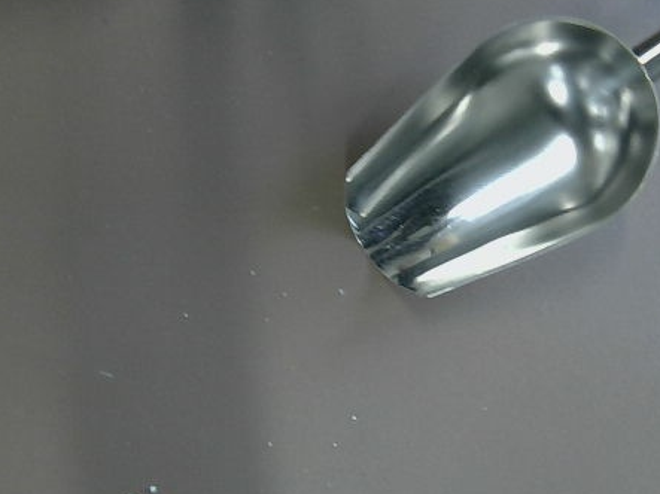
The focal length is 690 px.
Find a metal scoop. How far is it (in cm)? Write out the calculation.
Location: (529, 143)
Edges: (533, 22), (651, 160)
Size in pixels = √((651 − 533)² + (160 − 22)²) = 182 px
Real size ≈ 7.9 cm
Depth = focal length × real size ÷ size in pixels = 690 × 7.9 ÷ 182 = 30.0 cm
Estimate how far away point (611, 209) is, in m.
0.307
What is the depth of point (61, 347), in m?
0.327
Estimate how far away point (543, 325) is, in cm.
34.4
